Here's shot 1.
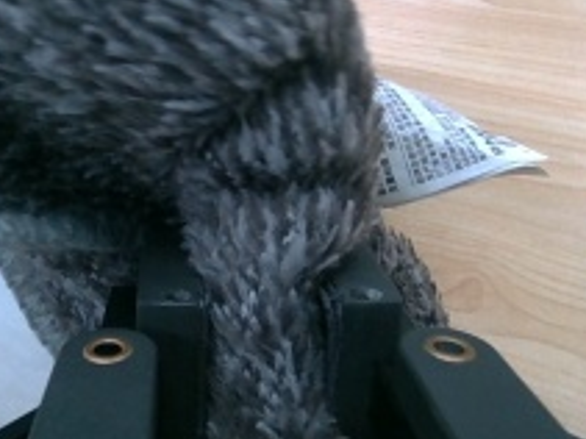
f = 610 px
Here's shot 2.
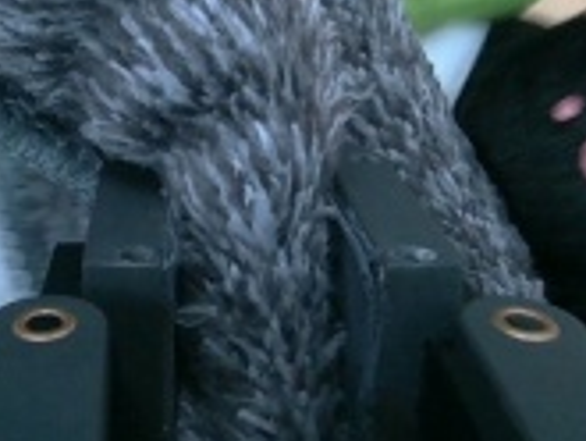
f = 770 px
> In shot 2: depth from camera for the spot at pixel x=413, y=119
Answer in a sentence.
From where the picture was taken, the spot at pixel x=413, y=119 is about 10.6 centimetres away.
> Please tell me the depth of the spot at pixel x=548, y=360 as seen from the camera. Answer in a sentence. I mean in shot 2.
The estimated depth of the spot at pixel x=548, y=360 from the camera is 7.1 centimetres.
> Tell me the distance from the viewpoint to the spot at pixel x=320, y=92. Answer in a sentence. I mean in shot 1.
The image puts the spot at pixel x=320, y=92 at a depth of 7.9 centimetres.
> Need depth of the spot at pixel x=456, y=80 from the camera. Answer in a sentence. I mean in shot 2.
The depth at the spot at pixel x=456, y=80 is 12.1 centimetres.
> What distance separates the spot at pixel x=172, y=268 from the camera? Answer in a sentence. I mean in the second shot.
The image puts the spot at pixel x=172, y=268 at a depth of 7.7 centimetres.
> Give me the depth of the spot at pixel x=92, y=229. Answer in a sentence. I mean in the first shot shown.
The distance from the camera to the spot at pixel x=92, y=229 comes out to 9.3 centimetres.
